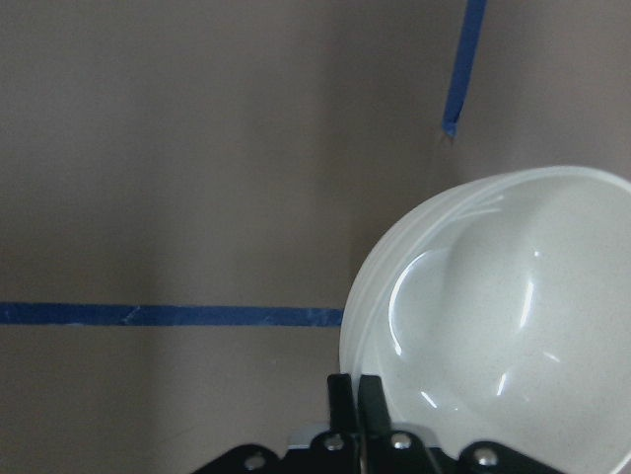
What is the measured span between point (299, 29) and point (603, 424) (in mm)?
212

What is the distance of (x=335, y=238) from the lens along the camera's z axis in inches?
8.69

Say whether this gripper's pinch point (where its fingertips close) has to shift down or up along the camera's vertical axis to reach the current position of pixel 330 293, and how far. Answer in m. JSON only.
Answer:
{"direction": "up", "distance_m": 0.030}

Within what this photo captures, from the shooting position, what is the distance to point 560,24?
22.4cm

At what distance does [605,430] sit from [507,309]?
0.063 metres

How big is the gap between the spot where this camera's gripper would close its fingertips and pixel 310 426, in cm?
9.6

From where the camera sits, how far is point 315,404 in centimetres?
24.2

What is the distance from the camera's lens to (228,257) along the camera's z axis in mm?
209

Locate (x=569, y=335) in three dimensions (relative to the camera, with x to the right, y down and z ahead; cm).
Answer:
(11.7, 4.5, 21.2)

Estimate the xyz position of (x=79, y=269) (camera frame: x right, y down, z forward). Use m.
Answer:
(-0.101, 0.013, 0.193)

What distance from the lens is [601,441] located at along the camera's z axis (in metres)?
0.192

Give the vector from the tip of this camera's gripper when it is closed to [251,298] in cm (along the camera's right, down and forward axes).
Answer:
(-4.4, -2.9, 5.7)

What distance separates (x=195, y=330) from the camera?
0.214m

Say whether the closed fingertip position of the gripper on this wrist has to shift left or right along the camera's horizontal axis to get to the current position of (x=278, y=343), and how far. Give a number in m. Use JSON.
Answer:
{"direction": "left", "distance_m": 0.032}

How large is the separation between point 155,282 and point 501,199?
0.159 meters

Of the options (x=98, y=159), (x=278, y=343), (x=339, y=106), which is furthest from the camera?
(x=278, y=343)

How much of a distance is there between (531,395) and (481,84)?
0.149 metres

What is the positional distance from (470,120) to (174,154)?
0.141 m

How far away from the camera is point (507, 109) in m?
0.228

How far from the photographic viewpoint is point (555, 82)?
231 mm

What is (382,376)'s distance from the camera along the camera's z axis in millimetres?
214

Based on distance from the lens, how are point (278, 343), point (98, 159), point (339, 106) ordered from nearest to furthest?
point (98, 159), point (339, 106), point (278, 343)

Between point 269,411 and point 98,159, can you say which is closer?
point 98,159

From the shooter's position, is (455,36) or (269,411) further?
(269,411)

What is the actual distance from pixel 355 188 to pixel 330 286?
0.165 ft

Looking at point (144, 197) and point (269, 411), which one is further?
point (269, 411)

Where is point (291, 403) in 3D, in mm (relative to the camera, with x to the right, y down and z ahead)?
(-14, 86, 238)
